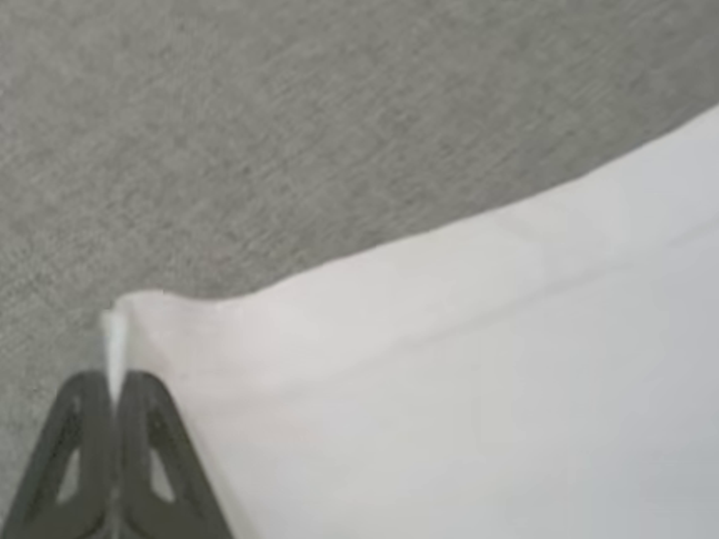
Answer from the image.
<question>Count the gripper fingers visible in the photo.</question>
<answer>Two</answer>
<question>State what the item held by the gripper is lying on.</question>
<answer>On a grey, textured surface</answer>
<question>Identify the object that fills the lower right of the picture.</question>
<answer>It is a piece of white fabric with a faint line running along near its edge.</answer>
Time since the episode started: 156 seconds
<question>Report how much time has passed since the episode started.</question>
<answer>156 seconds</answer>
<question>From this vantage point, how far off is the point at (659, 499)?</question>
<answer>about 124 millimeters</answer>
